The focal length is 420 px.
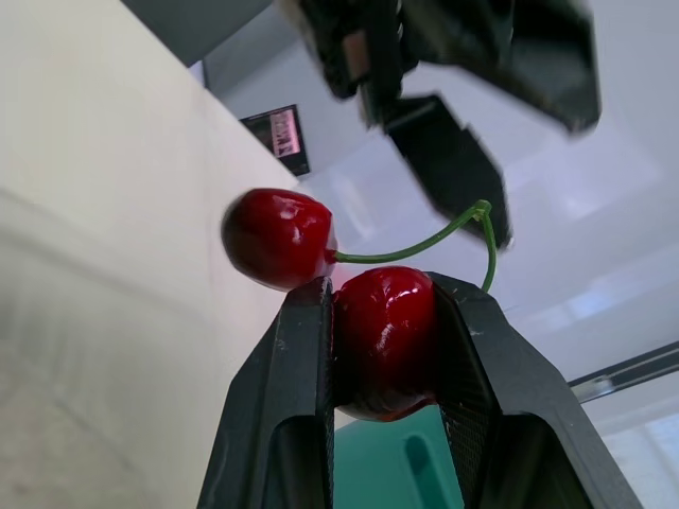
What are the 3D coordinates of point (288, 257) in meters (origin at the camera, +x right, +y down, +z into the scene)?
(-0.011, 0.001, 0.097)

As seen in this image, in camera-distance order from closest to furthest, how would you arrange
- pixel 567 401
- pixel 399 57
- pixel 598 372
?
pixel 567 401 < pixel 399 57 < pixel 598 372

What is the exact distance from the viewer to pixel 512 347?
65 mm

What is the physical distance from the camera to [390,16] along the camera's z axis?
125 millimetres

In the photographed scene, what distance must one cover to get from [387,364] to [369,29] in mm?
104

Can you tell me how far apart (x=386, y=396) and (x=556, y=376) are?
0.03 meters

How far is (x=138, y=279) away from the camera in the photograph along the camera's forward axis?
0.34 m

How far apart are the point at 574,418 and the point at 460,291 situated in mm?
29

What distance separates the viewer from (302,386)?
6.1 cm

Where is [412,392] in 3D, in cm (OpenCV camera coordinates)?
(1.5, 2.7, 8.2)

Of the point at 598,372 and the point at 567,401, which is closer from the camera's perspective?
the point at 567,401

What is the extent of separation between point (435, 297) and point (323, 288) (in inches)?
0.90

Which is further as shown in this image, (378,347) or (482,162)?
(482,162)

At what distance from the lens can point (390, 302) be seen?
81mm

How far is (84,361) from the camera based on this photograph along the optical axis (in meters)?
0.26

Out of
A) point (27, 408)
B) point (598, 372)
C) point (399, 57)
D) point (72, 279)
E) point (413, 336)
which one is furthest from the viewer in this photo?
point (598, 372)

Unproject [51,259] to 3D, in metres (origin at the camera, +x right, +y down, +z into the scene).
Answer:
(-0.191, 0.003, 0.277)

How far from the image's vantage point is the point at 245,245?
0.10 metres

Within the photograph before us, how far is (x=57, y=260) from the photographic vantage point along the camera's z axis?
0.923 feet

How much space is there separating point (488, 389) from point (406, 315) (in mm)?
24

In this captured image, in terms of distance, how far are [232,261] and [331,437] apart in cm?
5.2

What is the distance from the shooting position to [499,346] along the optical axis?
0.215 ft
